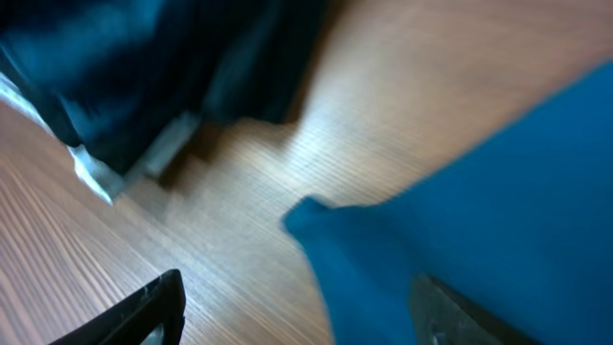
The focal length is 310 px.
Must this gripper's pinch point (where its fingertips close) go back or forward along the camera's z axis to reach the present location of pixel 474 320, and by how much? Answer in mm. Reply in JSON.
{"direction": "back", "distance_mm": 32}

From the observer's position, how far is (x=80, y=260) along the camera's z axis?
228mm

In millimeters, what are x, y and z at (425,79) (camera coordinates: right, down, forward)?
(67, -51, 169)

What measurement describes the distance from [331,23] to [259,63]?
2.45 inches

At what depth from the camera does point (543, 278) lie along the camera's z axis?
0.441ft

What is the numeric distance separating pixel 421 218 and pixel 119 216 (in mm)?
204

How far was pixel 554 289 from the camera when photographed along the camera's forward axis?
133 mm

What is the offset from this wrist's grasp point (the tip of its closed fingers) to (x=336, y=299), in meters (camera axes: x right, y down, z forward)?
(0.017, 0.032, 0.067)

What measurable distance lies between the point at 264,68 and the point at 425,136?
9.4 centimetres

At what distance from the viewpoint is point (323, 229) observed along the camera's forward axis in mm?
169

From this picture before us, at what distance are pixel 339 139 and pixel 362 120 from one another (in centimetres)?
1.7

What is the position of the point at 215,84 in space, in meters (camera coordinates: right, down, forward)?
(-0.047, -0.046, 0.165)

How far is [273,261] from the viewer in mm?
179

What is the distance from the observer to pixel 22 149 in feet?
0.90

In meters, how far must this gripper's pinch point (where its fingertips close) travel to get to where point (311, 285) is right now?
0.08

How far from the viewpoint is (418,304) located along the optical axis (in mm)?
90

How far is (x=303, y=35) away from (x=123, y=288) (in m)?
0.20

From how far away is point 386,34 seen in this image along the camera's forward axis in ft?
0.59

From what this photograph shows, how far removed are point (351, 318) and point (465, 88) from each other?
0.437 ft

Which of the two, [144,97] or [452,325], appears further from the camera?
[144,97]

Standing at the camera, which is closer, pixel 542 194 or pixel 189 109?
pixel 542 194

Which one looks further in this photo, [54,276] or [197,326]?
[54,276]

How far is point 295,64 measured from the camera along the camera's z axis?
181mm

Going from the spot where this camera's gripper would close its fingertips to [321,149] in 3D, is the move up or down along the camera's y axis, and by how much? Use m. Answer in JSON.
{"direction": "up", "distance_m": 0.047}

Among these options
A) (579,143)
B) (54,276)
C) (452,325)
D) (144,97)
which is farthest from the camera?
(54,276)

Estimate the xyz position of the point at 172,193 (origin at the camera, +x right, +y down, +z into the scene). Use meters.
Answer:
(-0.089, 0.015, 0.210)

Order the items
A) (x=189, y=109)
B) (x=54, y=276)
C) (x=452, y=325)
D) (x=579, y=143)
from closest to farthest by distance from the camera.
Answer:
(x=452, y=325) < (x=579, y=143) < (x=189, y=109) < (x=54, y=276)
